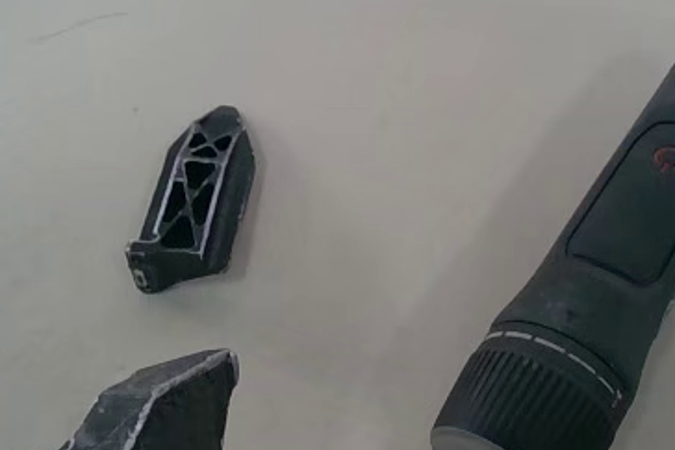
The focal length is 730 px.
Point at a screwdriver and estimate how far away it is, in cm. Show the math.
Position in the image: (538, 402)
Endpoints: (498, 317), (634, 394)
Size in the image = sqrt((634 - 498)^2 + (394 - 317)^2) = 156 px
True size ≈ 3.2 cm
Depth = focal length * true size / size in the image = 730 * 3.2 / 156 = 15.0 cm
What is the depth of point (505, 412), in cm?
13.8
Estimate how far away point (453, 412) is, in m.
0.14
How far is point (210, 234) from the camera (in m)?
0.20
